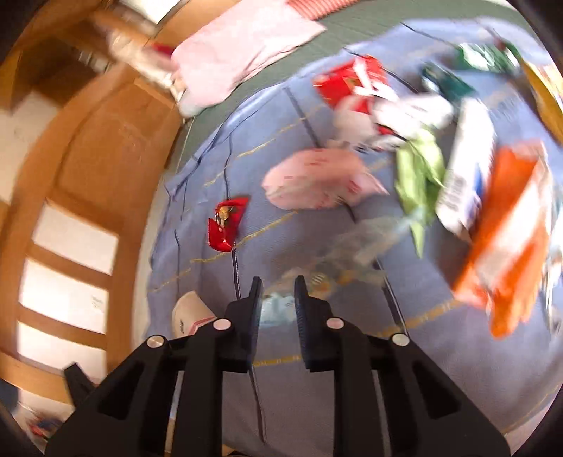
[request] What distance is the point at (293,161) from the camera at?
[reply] 22.8 cm, roughly.
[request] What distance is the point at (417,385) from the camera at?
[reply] 4.2 cm, roughly.
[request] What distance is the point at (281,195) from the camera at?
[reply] 23.7 cm, roughly.
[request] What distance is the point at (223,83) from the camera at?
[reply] 56.9 cm, roughly.
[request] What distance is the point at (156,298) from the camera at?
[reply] 39.7 cm, roughly.
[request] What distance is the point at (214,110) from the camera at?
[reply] 62.7 cm, roughly.
